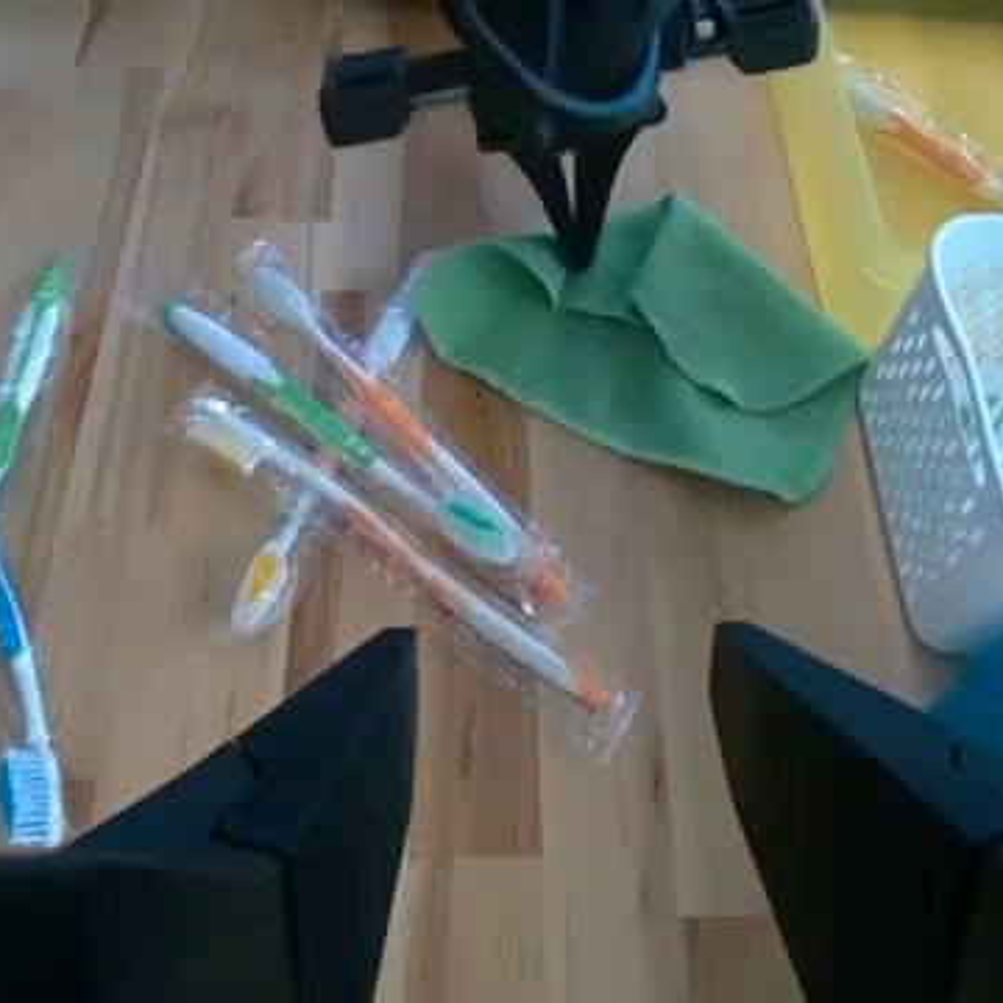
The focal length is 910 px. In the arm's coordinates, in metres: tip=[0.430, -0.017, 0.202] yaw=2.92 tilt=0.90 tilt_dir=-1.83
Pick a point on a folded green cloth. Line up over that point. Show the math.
Folded green cloth: at (658, 332)
Going straight down, the gripper lands at: (494, 889)
Offset right in the picture ≈ 0.067 m
Offset up in the picture ≈ 0.215 m
Picture right, in the arm's axes = (cos(yaw), sin(yaw)) = (cos(2.92), sin(2.92)) = (-0.976, 0.220)
Picture up, in the arm's axes = (-sin(yaw), cos(yaw)) = (-0.220, -0.976)
Move = offset right × picture right + offset up × picture up = 0.067 × (-0.976, 0.220) + 0.215 × (-0.220, -0.976) = (-0.113, -0.195) m
Target = tip + move = (0.430, -0.017) + (-0.113, -0.195) = (0.317, -0.212) m
Length of the move = √((-0.113)² + (-0.195)²) = 0.225 m
Lined up before moving (within 0.02 m)? 0.225 ≥ 0.02, so no
